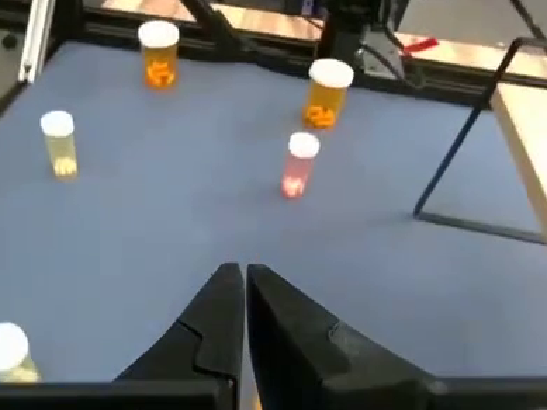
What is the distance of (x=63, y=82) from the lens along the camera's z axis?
52.5cm

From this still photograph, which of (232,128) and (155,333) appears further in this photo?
(232,128)

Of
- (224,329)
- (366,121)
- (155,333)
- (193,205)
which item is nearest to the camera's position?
(224,329)

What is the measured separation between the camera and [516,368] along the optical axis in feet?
1.181

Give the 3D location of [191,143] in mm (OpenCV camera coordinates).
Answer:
(-87, -65, 481)

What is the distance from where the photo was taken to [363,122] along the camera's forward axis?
557 millimetres

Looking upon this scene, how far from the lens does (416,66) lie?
0.605m

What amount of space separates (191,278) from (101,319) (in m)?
0.076

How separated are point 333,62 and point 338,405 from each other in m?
0.494

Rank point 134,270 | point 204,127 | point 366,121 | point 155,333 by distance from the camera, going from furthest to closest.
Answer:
point 366,121, point 204,127, point 134,270, point 155,333

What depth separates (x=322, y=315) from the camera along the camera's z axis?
8.0cm

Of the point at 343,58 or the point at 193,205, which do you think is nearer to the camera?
the point at 193,205

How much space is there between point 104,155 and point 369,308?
0.943ft

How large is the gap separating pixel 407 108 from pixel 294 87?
5.51 inches

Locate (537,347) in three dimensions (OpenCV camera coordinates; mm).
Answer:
(199, 109, 377)

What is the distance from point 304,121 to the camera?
0.542m

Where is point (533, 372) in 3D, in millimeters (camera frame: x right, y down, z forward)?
(188, 123, 360)

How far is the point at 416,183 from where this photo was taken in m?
0.494

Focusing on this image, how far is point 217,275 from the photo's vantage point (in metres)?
0.097

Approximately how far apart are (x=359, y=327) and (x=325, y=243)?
0.273 feet

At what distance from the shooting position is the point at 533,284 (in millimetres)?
422

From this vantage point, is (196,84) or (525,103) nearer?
(525,103)

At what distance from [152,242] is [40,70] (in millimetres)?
306
